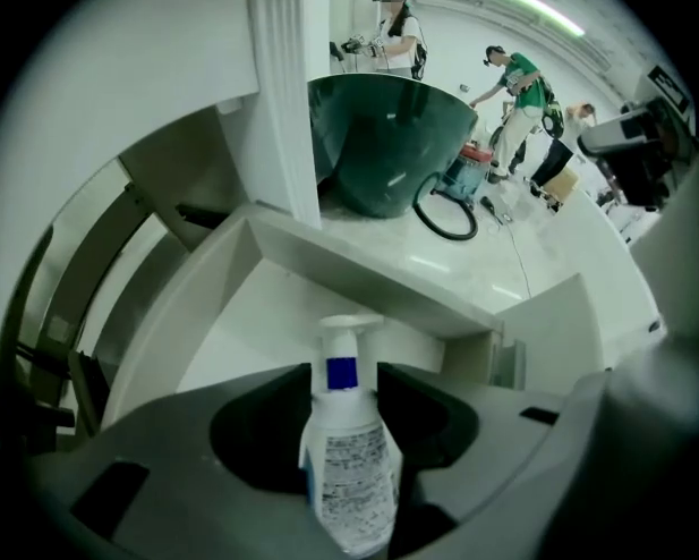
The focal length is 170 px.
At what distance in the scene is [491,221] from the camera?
1047 millimetres

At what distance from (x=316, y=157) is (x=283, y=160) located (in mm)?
756

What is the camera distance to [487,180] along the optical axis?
1.41 m

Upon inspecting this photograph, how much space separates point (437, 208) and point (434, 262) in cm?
51.1

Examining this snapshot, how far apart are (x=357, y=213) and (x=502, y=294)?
93.2cm

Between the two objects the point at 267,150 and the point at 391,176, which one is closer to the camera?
the point at 267,150

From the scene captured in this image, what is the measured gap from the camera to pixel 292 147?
0.356 feet

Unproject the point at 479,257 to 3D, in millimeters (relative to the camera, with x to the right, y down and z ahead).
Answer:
(751, -131, 847)

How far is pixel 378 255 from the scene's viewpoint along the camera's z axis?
0.82 meters

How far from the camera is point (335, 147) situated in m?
0.54

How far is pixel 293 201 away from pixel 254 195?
0.04m

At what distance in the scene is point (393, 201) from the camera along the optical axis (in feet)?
2.58

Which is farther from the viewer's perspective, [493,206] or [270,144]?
[493,206]

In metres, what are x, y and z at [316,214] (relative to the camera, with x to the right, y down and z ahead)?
(-0.039, -0.077, 0.194)

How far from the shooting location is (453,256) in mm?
839

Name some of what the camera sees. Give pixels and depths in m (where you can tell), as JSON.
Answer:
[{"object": "close bottle", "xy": [349, 468]}, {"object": "ceiling light strip", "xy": [543, 11]}, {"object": "marble floor", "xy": [500, 253], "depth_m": 0.883}, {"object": "white under-sink drawer", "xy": [244, 321]}]

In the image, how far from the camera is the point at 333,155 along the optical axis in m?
0.59

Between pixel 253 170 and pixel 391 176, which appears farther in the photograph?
pixel 391 176
